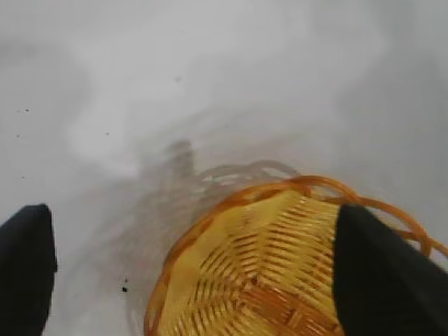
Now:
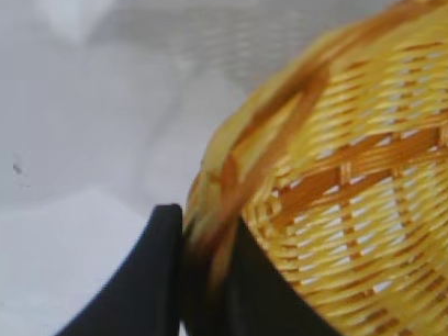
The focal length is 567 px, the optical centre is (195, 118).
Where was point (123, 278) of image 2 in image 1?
on the gripper
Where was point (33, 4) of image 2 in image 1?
[162, 163]
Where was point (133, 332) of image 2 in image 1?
on the gripper
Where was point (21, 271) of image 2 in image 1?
out of view
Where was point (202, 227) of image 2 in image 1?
on the gripper
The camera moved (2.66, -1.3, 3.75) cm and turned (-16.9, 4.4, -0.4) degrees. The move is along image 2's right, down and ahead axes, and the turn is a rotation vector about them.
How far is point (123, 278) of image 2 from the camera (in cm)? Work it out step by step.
Same point in image 1: it moves with the camera, so can't triangulate
Depth by eye: about 9.0 cm
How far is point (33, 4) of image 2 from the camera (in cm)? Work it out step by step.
Same point in image 1: (162, 163)
Lens distortion: small
Corrected for the turn = (162, 163) rotated by (16.9, -4.4, 0.4) degrees = (117, -7)
Parallax in x = 117 - 33 = 84 px
Pixels from centre = 117 - 195 = -78 px
Depth = (focal length * move right - pixels from centre * move ahead) / parallax = (567 * 2.66 - (-78) * 3.75) / 84 = (1508.22 - (-292.5)) / 84 = 1800.72 / 84 = 21.4 cm
